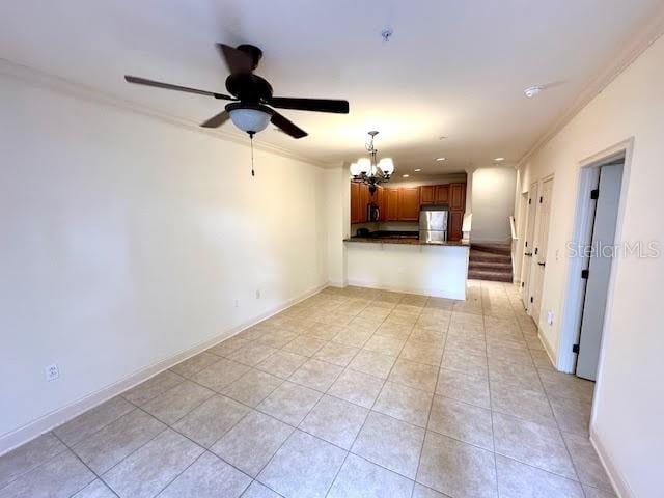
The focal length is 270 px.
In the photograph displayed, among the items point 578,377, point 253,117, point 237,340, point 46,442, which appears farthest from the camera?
point 237,340

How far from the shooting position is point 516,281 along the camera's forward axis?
5.45 meters

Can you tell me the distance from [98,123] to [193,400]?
7.84 feet

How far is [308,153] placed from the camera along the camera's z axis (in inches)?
168

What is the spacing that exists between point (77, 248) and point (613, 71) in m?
4.02

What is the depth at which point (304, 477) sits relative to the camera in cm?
159

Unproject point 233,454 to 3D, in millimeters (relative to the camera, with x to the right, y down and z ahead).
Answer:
(-644, 1352, 1751)

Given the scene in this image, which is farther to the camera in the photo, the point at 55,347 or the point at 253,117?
the point at 55,347

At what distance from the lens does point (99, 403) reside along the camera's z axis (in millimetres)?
2211

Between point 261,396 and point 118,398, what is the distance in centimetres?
122

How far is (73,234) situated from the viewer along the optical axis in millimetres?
2035

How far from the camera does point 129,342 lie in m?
2.41

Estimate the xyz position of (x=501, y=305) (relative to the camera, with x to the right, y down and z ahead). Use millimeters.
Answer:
(2745, 915, 4316)

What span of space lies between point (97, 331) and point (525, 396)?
3607mm

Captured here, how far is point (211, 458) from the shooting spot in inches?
68.1

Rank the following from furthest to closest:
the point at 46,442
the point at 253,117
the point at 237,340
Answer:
the point at 237,340 → the point at 46,442 → the point at 253,117

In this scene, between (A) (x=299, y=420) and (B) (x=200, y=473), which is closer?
(B) (x=200, y=473)

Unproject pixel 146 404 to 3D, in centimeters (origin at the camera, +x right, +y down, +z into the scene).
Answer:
(-154, 129, 221)

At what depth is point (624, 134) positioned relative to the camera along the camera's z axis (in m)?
1.66

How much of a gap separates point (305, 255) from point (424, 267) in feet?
7.25

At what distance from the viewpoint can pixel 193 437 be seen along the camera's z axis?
1890 millimetres

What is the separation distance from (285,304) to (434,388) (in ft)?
8.55
